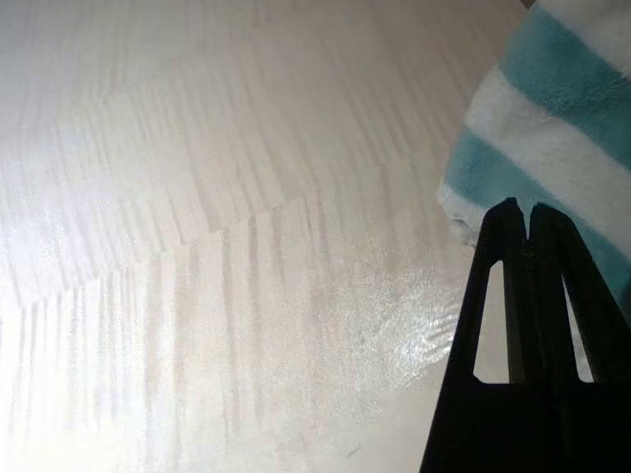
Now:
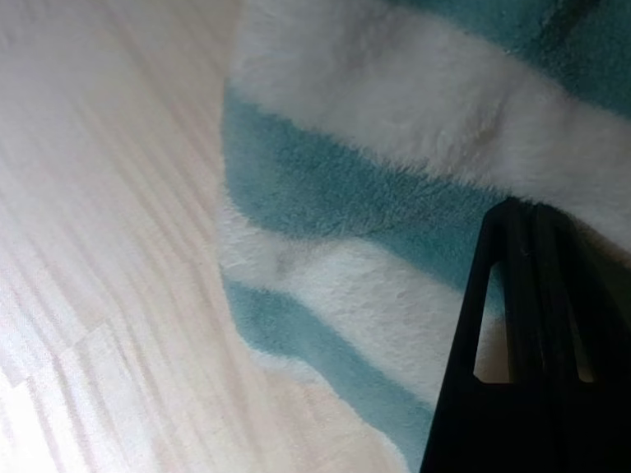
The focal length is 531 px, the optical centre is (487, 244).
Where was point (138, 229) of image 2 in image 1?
[349, 139]
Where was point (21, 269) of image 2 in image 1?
[247, 151]
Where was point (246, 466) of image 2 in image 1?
[383, 314]
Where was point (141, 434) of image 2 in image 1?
[304, 280]
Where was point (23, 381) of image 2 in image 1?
[220, 229]
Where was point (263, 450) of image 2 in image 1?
[401, 304]
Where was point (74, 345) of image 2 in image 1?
[271, 209]
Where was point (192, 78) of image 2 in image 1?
[419, 52]
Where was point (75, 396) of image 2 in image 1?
[258, 245]
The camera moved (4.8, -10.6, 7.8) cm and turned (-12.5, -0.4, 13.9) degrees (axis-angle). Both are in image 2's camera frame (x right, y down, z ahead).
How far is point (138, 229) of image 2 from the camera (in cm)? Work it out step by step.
Same point in image 1: (349, 139)
Lens distortion: small
With the camera's turn undone = (349, 139) rotated by (12.5, 0.4, -13.9) degrees = (307, 52)
Parallax in y = 52 - 229 = -177 px
Pixels from centre = 52 - 244 = -192 px
Depth = (focal length * move down - pixels from centre * move ahead) / parallax = (531 * (-10.6) - (-192) * 7.8) / (-177) = (-5628.6 - (-1497.6)) / (-177) = -4131 / (-177) = 23.3 cm
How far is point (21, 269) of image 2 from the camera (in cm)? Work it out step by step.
Same point in image 1: (247, 151)
Lens distortion: small
With the camera's turn undone = (247, 151) rotated by (12.5, 0.4, -13.9) degrees = (209, 92)
Parallax in x = 209 - 21 = 188 px
Pixels from centre = 209 - 487 = -278 px
Depth = (focal length * move right - pixels from centre * move ahead) / parallax = (531 * 4.8 - (-278) * 7.8) / 188 = (2548.8 - (-2168.4)) / 188 = 4717.2 / 188 = 25.1 cm
